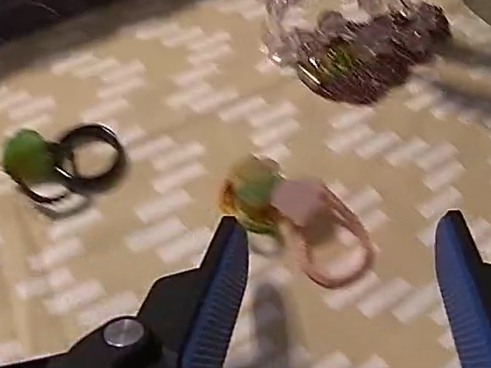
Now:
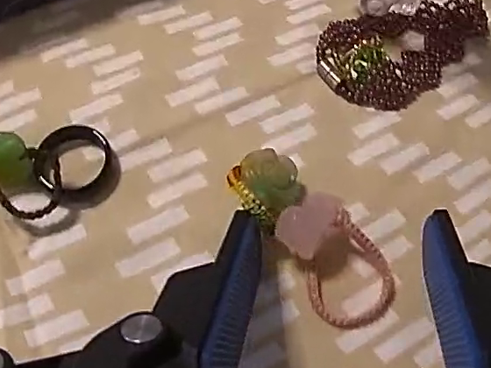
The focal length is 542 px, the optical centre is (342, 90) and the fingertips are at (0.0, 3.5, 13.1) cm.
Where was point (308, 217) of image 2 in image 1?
[297, 193]
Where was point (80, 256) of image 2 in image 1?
[95, 234]
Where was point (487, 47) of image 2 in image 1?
[450, 50]
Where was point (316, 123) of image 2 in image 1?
[299, 118]
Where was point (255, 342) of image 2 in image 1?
[251, 302]
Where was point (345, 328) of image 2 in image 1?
[331, 287]
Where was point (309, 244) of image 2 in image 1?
[299, 213]
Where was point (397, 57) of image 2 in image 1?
[369, 60]
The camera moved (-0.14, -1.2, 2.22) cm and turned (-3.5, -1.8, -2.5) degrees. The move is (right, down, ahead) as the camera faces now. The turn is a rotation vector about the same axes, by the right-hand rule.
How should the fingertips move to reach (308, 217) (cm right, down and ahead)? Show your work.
Same point in image 1: (297, 193)
Lens distortion: small
Without the rotation = (297, 193) rotated by (3.5, 1.8, 2.5) degrees = (311, 157)
Shift in y = 157 - 217 = -60 px
Pixels from centre = 157 - 90 = 67 px
Depth = (focal length * move down - pixels from centre * move ahead) / shift = (542 * (-1.2) - 67 * 2.22) / (-60) = (-650.4 - 148.74) / (-60) = -799.14 / (-60) = 13.3 cm
Right of the camera = (x - centre x) * depth / focal length = (308 - 342) * 13.3 / 542 = -0.8 cm
Down from the camera = (y - centre y) * depth / focal length = (217 - 90) * 13.3 / 542 = 3.1 cm
From the fingertips = (right, down, depth) - fingertips = (-0.8, 3.1, 13.3) - (0.0, 3.5, 13.1) = (-0.8, -0.4, 0.2) cm
Between the fingers? yes
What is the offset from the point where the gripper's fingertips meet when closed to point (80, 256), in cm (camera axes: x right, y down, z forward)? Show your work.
Same point in image 1: (95, 234)
Lens distortion: large, but it has little effect on this depth
Without the rotation = (95, 234) rotated by (3.5, 1.8, 2.5) degrees = (113, 187)
Shift in y = 187 - 256 = -69 px
Pixels from centre = 187 - 90 = 97 px
Depth = (focal length * move down - pixels from centre * move ahead) / shift = (542 * (-1.2) - 97 * 2.22) / (-69) = (-650.4 - 215.34) / (-69) = -865.74 / (-69) = 12.5 cm
Right of the camera ≈ -6.9 cm
Down from the camera ≈ 4.3 cm
From the fingertips = (right, down, depth) - fingertips = (-6.9, 4.3, 12.5) - (0.0, 3.5, 13.1) = (-6.9, 0.8, -0.6) cm
Between the fingers? no
